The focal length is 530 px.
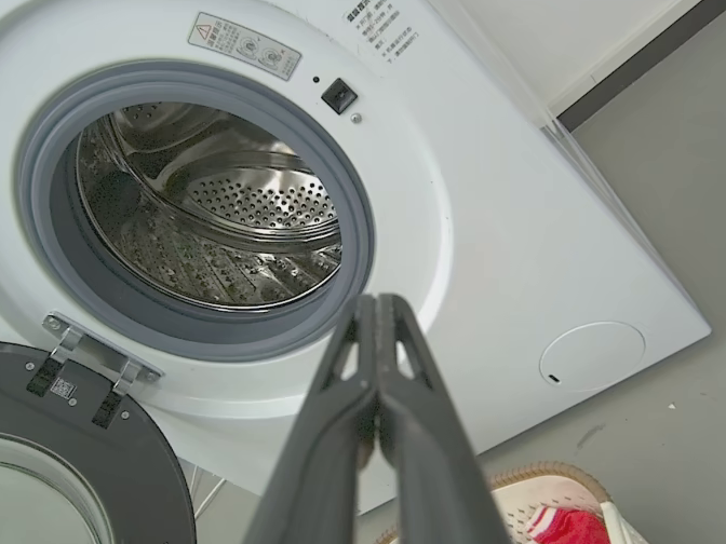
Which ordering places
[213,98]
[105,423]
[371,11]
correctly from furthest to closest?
[105,423]
[213,98]
[371,11]

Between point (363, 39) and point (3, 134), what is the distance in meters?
0.322

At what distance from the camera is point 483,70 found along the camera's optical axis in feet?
1.320

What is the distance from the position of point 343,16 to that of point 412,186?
0.511 feet

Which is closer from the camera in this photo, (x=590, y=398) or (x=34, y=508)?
(x=34, y=508)

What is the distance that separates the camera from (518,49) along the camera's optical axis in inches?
37.74

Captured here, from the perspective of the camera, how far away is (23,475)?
513mm

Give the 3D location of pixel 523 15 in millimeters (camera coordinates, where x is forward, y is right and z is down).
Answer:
(928, 278, -446)

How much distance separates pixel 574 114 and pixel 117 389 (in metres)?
0.908

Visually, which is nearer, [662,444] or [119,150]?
[662,444]

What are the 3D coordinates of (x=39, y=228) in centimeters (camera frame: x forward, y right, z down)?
(52.3, -31.8, -4.3)

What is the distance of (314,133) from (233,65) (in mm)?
82

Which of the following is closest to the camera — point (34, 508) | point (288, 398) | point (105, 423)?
point (34, 508)

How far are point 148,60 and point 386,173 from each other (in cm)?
21.1

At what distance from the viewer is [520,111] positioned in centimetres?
42.1

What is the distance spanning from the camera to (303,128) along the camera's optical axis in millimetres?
450

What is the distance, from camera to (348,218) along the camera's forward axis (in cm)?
50.0

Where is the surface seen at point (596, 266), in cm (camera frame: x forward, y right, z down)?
(51.1, 22.4, -0.6)

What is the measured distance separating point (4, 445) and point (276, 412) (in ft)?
0.929

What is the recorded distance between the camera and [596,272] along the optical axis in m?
0.516

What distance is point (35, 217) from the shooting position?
20.37 inches

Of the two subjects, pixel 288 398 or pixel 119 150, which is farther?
pixel 119 150

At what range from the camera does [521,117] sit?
0.423 m
